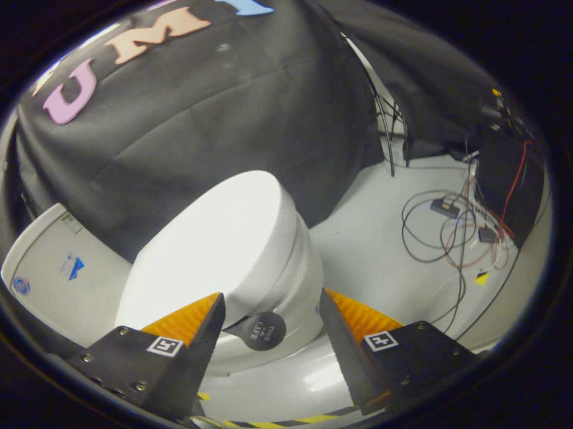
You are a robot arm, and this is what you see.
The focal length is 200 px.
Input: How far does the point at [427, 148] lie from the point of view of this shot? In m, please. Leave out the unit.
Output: 0.659
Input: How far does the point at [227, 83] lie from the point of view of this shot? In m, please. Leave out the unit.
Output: 0.419
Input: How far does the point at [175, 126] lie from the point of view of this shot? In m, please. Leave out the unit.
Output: 0.410
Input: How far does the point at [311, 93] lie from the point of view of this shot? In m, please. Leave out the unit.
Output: 0.491
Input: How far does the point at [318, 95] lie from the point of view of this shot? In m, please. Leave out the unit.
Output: 0.502
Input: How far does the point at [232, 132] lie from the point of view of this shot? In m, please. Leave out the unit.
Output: 0.465
